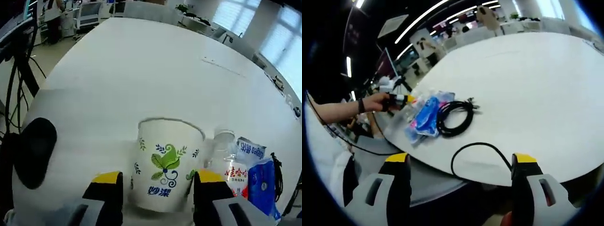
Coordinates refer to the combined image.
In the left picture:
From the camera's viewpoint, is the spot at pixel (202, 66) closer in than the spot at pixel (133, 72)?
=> no
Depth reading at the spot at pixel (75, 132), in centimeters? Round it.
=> 14 cm
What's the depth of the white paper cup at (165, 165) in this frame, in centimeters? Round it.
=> 9 cm
